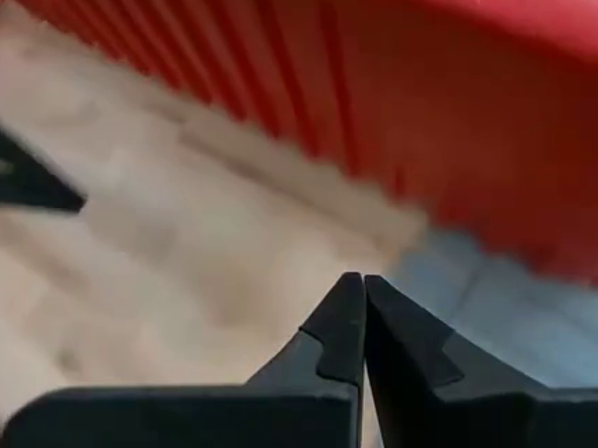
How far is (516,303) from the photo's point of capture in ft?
0.880

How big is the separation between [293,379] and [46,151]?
1.234 feet

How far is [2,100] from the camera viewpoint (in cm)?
39.0

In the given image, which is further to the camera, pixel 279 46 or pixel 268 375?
pixel 279 46

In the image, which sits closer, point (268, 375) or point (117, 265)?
point (268, 375)

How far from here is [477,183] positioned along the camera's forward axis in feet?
0.642

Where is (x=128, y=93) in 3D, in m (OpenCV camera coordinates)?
(-0.138, -0.106, 0.370)

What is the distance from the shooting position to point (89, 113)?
37.1 cm

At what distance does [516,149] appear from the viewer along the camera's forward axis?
0.149 meters

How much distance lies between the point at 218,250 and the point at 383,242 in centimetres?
11.4

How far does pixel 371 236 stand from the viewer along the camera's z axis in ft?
0.978

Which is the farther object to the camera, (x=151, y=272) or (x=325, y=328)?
(x=151, y=272)

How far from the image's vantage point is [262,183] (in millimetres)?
325

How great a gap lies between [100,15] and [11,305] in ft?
0.700

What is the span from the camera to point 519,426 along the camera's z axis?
0.037 metres

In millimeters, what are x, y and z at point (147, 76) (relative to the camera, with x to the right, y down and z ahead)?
(-121, -118, 366)

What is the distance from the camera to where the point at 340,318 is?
8.0cm

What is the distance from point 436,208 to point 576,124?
152 millimetres

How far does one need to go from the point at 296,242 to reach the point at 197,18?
15.5 cm

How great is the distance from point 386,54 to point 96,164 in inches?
11.24

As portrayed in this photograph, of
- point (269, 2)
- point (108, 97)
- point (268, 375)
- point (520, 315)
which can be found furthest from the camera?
point (108, 97)

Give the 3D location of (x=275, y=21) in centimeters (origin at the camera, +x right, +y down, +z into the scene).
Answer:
(-0.8, -7.3, 16.1)

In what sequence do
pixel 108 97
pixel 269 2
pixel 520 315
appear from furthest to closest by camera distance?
pixel 108 97
pixel 520 315
pixel 269 2
